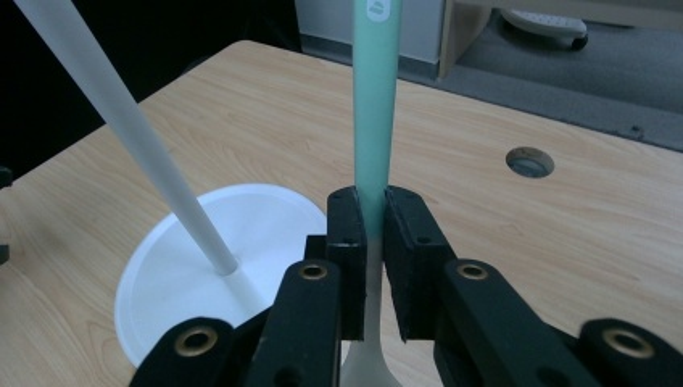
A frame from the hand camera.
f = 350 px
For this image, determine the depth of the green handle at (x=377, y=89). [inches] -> Depth: 3.3 in.
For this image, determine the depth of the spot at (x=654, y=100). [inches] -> Depth: 49.4 in.
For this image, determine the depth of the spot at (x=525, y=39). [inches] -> Depth: 63.7 in.
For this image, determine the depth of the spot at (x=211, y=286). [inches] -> Depth: 12.3 in.
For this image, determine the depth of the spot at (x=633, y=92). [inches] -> Depth: 51.1 in.
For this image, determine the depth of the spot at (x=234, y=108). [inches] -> Depth: 19.8 in.
